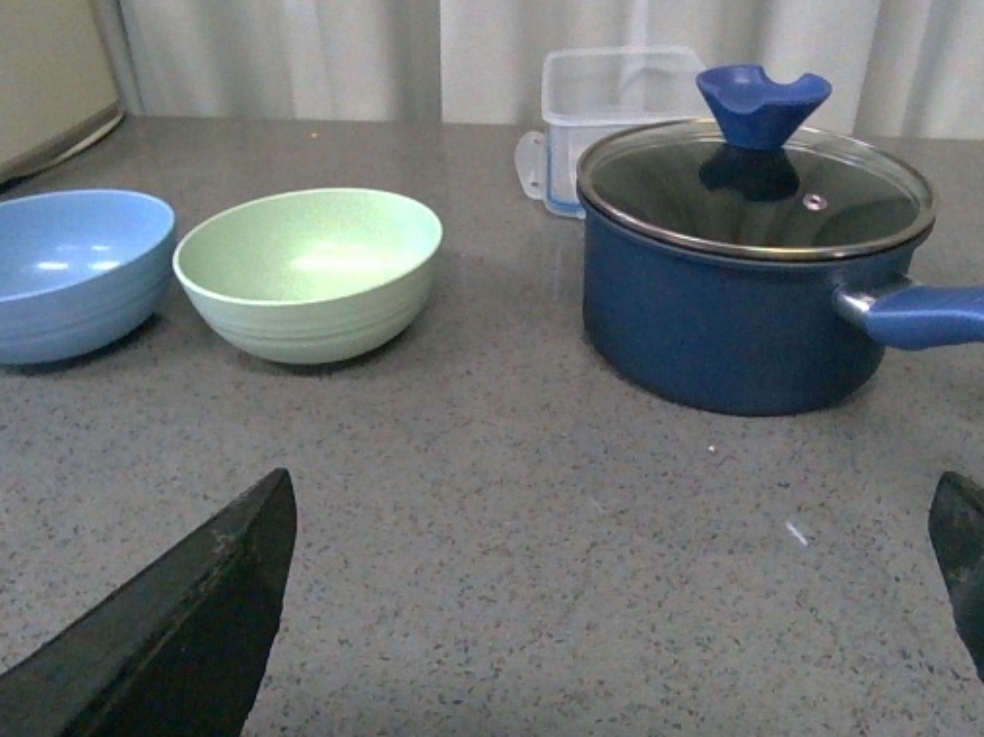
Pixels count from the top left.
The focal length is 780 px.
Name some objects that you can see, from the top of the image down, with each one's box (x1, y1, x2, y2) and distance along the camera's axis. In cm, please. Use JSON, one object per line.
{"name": "clear plastic container", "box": [514, 47, 710, 217], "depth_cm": 73.1}
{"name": "light green bowl", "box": [173, 188, 443, 365], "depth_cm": 45.3}

